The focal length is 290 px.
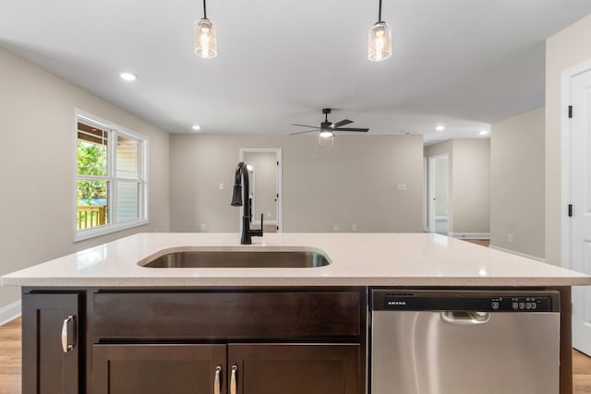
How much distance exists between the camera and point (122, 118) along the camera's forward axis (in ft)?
14.5

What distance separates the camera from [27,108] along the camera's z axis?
2756mm

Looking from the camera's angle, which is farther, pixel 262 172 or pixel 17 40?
pixel 262 172

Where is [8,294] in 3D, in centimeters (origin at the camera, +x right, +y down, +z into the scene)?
(-258, 88, 259)

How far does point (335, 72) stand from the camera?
9.96ft

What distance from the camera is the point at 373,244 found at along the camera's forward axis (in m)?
1.45

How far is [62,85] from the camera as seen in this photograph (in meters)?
3.20

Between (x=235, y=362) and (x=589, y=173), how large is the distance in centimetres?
264

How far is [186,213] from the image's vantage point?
249 inches

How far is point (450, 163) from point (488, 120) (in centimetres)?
198

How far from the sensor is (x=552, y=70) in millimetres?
2320

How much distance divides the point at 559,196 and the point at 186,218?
6044mm

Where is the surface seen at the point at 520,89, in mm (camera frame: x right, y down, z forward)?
(2781, -1336, 3561)

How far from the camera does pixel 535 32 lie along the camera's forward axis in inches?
90.2

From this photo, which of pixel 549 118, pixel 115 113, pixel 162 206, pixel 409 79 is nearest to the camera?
pixel 549 118

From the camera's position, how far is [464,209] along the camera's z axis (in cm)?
674

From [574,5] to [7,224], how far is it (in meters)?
4.76

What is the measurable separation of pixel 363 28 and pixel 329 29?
261 millimetres

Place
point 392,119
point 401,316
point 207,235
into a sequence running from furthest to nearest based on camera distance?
point 392,119 > point 207,235 > point 401,316

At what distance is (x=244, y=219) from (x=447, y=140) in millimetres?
6963

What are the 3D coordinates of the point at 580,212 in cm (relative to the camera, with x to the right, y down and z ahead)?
(210, 12, 212)

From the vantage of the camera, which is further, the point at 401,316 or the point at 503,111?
the point at 503,111

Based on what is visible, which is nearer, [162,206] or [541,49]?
[541,49]
